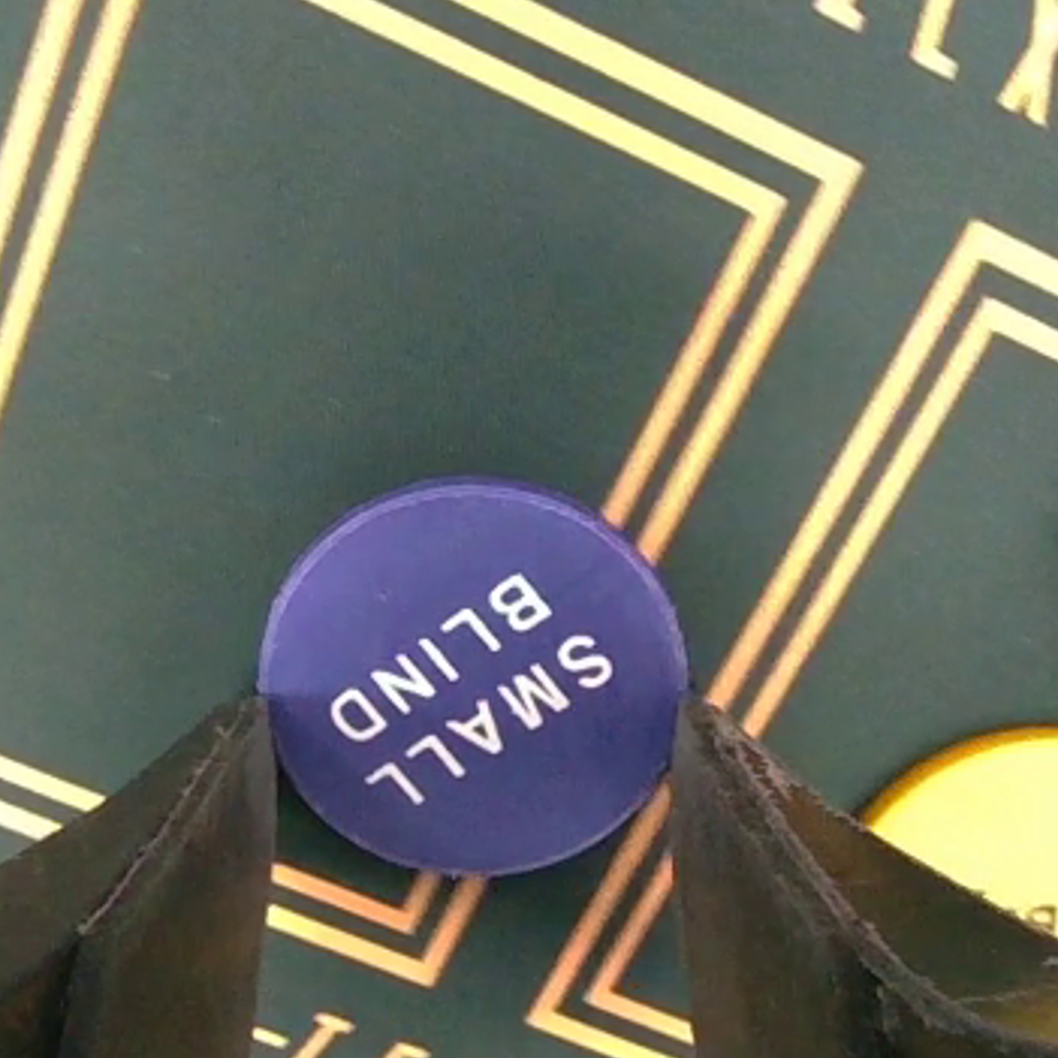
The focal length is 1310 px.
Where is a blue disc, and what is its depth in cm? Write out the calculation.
Pixel: (474, 676)
Edges: (260, 676), (685, 676)
Size in the image = 685 - 260 = 425 px
True size ≈ 4.6 cm
Depth = focal length * true size / size in the image = 1310 * 4.6 / 425 = 14.2 cm
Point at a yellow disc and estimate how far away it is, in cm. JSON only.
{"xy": [1041, 812], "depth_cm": 15.0}
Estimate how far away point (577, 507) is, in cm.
13.6
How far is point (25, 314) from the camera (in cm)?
13.6
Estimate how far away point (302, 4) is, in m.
0.125
